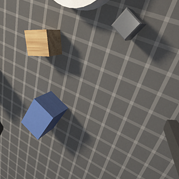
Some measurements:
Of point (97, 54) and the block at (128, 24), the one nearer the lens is the block at (128, 24).
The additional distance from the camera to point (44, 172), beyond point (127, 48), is 145 millimeters.
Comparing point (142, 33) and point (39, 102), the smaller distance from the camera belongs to point (142, 33).
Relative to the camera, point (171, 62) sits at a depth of 176 millimeters.
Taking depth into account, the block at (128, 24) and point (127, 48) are 35 millimeters apart.
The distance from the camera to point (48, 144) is 308 millimeters.
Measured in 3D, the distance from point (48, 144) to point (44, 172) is 75 millimeters.
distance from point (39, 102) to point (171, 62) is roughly 173 millimeters
